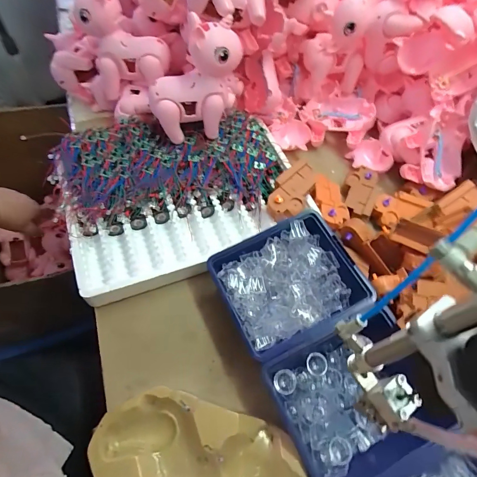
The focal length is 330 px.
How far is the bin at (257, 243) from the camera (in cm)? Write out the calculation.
Edges: (230, 315), (349, 256)
Physical size ≈ 17.0 cm
Size in the image = √((349 − 230)² + (315 − 256)²) = 133 px
Distance = focal length × physical size / size in the image = 330 × 17.0 / 133 = 42.2 cm
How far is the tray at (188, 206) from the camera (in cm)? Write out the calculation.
Edges: (56, 164), (288, 164)
Physical size ≈ 34.9 cm
Size in the image = 288 − 56 = 232 px
Distance = focal length × physical size / size in the image = 330 × 34.9 / 232 = 49.6 cm
